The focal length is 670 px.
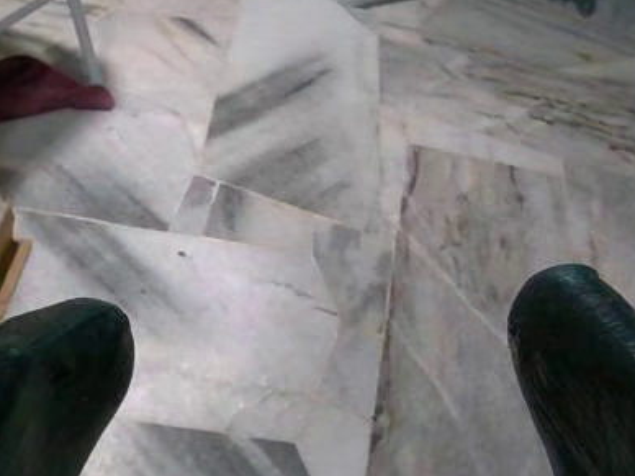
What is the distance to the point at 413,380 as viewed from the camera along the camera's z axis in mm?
938

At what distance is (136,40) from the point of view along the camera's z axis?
1.27 m

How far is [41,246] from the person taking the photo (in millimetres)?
921

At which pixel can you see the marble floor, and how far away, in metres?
[292, 215], 1.075 metres

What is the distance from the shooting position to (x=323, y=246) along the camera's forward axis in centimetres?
104.9

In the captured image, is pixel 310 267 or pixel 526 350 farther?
pixel 310 267

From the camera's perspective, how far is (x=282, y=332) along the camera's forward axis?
3.056 feet

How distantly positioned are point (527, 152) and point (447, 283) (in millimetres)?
403

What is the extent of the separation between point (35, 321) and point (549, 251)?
116.7 centimetres

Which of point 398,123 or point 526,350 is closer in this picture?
point 526,350

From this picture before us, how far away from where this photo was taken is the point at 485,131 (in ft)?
4.38

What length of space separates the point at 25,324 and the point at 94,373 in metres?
0.01

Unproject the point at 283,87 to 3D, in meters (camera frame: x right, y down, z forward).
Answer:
(-0.066, -0.283, 1.275)

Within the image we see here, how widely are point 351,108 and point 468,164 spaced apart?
9.55 inches

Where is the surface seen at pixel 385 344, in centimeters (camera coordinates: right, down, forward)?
(9.7, 15.5, 96.2)

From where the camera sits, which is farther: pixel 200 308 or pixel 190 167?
pixel 190 167

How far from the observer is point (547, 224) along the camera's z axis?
3.970 ft

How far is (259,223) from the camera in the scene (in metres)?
1.05
